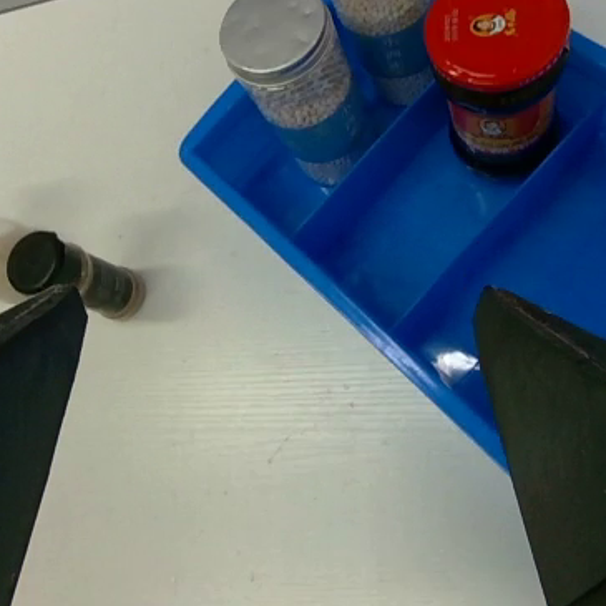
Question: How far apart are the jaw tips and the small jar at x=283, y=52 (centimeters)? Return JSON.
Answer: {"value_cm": 20.1}

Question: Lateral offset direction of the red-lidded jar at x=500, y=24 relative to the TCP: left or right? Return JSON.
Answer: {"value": "right"}

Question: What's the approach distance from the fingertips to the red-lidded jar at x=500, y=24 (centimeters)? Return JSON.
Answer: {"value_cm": 18.4}

